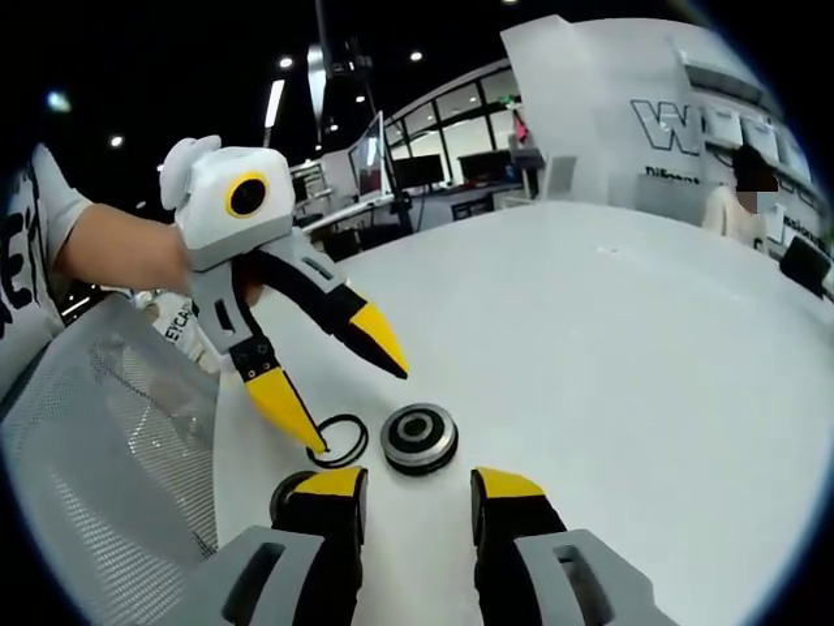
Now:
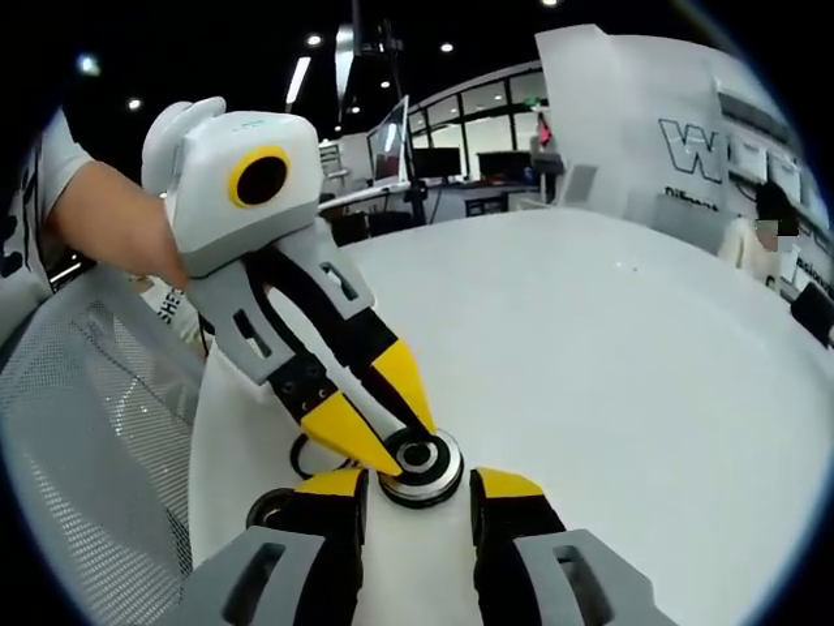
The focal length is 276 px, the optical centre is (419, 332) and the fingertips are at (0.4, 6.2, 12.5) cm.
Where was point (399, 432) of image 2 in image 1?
[398, 411]
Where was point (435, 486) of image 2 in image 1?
[431, 452]
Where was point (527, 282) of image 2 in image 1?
[510, 274]
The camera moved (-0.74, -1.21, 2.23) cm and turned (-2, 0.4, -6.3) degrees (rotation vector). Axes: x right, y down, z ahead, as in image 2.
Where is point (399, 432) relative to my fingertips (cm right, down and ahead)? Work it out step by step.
In image 1: (398, 411)
Lens distortion: small
Corrected for the turn = (398, 411) rotated by (2, -0.4, 6.3) degrees = (388, 398)
Disparity in y = 398 - 432 = -34 px
Pixels from centre = 398 - 332 = 66 px
Depth = (focal length × move down - pixels from centre × move ahead) / disparity = (276 × (-1.21) - 66 × 2.23) / (-34) = (-333.96 - 147.18) / (-34) = -481.14 / (-34) = 14.2 cm
Right of the camera ≈ -1.1 cm
Down from the camera ≈ 5.3 cm
Offset = (right, down, depth) - fingertips = (-1.1, 5.3, 14.2) - (0.4, 6.2, 12.5) = (-1.5, -0.9, 1.7) cm
Between the fingers? no
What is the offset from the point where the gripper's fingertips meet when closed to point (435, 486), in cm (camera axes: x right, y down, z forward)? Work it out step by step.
In image 1: (431, 452)
Lens distortion: too large to triangulate
Estimated depth ≈ 10.7 cm
Right of the camera ≈ 0.7 cm
Down from the camera ≈ 6.7 cm
Offset = (right, down, depth) - fingertips = (0.7, 6.7, 10.7) - (0.4, 6.2, 12.5) = (0.3, 0.5, -1.8) cm
Between the fingers? yes
